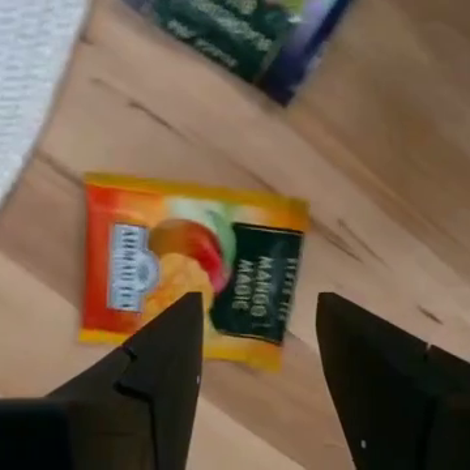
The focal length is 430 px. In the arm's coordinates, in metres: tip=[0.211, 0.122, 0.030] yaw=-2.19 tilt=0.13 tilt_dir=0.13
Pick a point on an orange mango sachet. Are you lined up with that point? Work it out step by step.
Orange mango sachet: pixel (191, 272)
Where the gripper would land: (266, 259)
Error right in the picture ~ -0.027 m
Error up in the picture ~ -0.006 m
Picture right, in the arm's axes = (cos(yaw), sin(yaw)) = (cos(-2.19), sin(-2.19)) = (-0.580, -0.814)
Picture up, in the arm's axes = (-sin(yaw), cos(yaw)) = (0.814, -0.580)
Move = error right * picture right + error up * picture up = -0.027 * (-0.580, -0.814) + (-0.006) * (0.814, -0.580) = (0.011, 0.025) m
Goal = tip + move = (0.211, 0.122) + (0.011, 0.025) = (0.222, 0.147) m
Distance to move = sqrt(0.011**2 + 0.025**2) = 0.027 m
Lined up (within 0.02 m)? 0.027 >= 0.02, so no
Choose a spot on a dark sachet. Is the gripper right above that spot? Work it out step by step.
Dark sachet: pixel (246, 37)
Where the gripper would land: (266, 259)
Error right in the picture ~ -0.007 m
Error up in the picture ~ 0.071 m
Picture right, in the arm's axes = (cos(yaw), sin(yaw)) = (cos(-2.19), sin(-2.19)) = (-0.580, -0.814)
Picture up, in the arm's axes = (-sin(yaw), cos(yaw)) = (0.814, -0.580)
Move = error right * picture right + error up * picture up = -0.007 * (-0.580, -0.814) + 0.071 * (0.814, -0.580) = (0.062, -0.035) m
Goal = tip + move = (0.211, 0.122) + (0.062, -0.035) = (0.273, 0.087) m
Distance to move = sqrt(0.062**2 + (-0.035)**2) = 0.071 m
Lined up (within 0.02 m)? 0.071 >= 0.02, so no
